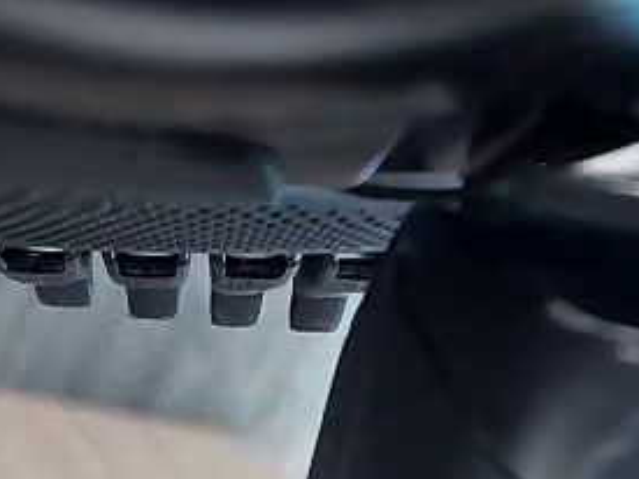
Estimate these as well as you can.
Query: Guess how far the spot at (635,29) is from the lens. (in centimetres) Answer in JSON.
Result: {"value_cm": 4.9}
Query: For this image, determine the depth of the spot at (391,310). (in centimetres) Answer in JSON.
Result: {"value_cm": 5.6}
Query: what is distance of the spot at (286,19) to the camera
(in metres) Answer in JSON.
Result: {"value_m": 0.047}
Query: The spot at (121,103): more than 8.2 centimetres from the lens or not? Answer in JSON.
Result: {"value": false}
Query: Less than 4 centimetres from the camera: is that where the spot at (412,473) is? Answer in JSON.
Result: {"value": false}
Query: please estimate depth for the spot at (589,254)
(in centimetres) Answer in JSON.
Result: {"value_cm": 5.2}
